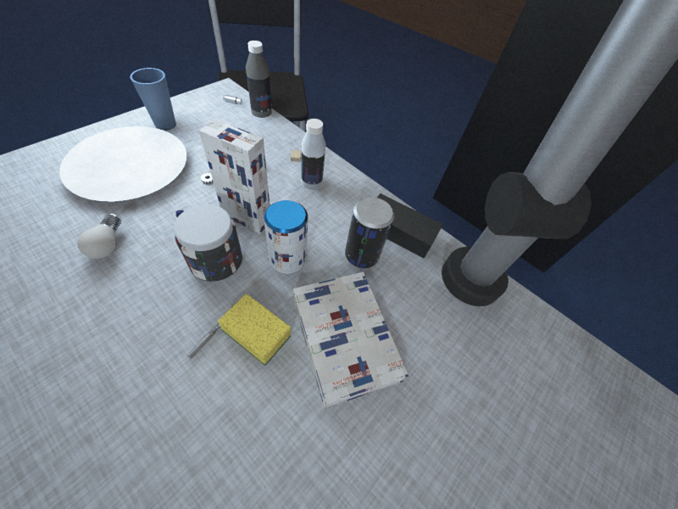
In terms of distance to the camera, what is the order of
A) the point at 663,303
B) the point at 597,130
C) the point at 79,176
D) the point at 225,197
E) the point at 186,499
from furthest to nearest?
the point at 663,303
the point at 79,176
the point at 225,197
the point at 186,499
the point at 597,130

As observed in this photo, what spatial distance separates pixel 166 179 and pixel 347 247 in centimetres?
39.2

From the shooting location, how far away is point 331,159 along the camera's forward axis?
756 mm

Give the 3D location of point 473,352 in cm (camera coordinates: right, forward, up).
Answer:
(21.6, 51.9, -15.8)

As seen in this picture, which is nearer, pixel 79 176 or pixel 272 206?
pixel 272 206

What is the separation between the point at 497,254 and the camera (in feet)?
1.594

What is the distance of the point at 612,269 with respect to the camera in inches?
70.87

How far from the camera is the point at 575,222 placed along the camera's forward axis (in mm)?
407

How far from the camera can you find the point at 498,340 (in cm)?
53.6

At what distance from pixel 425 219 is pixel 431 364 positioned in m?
0.266

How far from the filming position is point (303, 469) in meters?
0.406

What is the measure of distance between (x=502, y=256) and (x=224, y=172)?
0.452m

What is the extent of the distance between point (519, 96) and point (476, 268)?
46.84 inches

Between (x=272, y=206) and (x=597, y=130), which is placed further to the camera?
(x=272, y=206)

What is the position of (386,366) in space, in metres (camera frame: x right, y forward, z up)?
(0.067, 0.461, -0.160)

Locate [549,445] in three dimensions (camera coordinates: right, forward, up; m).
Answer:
(0.295, 0.452, -0.268)

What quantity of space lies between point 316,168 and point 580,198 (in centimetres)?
43.7

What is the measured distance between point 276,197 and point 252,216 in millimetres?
108

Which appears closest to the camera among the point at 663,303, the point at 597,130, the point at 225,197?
the point at 597,130

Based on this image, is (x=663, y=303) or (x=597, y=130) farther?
(x=663, y=303)

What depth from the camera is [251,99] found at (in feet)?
2.592

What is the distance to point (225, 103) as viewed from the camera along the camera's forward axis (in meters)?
0.841

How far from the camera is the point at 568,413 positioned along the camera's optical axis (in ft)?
1.574
